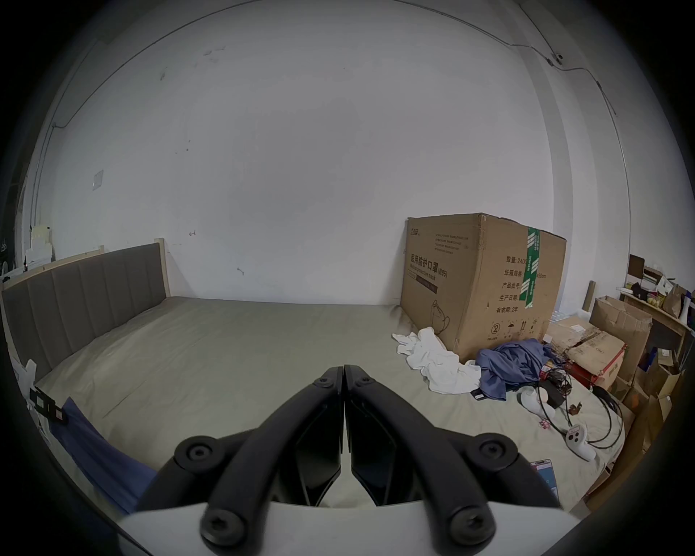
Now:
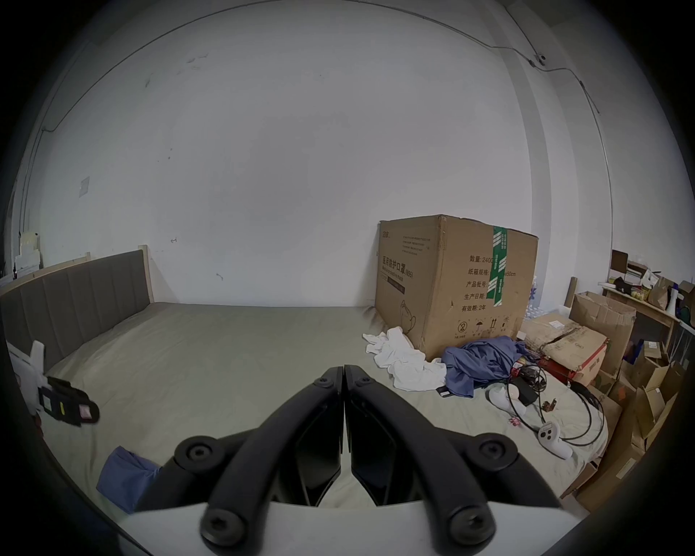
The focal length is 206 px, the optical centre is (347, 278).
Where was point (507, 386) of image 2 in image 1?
[538, 389]
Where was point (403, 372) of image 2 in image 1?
[439, 374]
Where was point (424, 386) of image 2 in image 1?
[459, 389]
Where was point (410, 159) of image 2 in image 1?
[438, 156]
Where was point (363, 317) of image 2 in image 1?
[390, 317]
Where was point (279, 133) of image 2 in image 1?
[304, 125]
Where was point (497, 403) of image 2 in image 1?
[528, 406]
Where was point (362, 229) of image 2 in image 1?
[389, 225]
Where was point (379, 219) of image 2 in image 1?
[407, 216]
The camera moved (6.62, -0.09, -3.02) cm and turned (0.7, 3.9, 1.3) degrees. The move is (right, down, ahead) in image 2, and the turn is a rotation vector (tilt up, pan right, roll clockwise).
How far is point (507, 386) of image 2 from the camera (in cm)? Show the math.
Match in image 1: (538, 389)
Lens distortion: too large to triangulate
Depth ≈ 42.0 cm
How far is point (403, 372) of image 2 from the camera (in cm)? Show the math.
Match in image 1: (439, 374)
Lens distortion: too large to triangulate
Depth ≈ 55.1 cm
